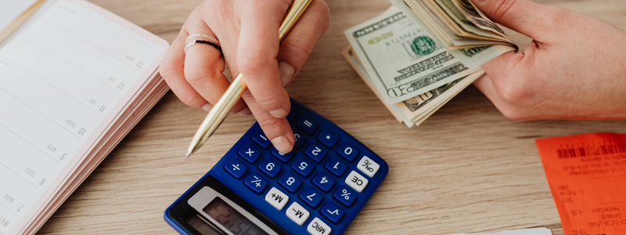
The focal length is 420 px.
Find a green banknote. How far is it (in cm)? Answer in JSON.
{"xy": [404, 56], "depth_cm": 31.0}
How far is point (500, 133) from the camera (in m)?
0.301
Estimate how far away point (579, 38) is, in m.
0.262
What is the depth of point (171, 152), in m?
0.285
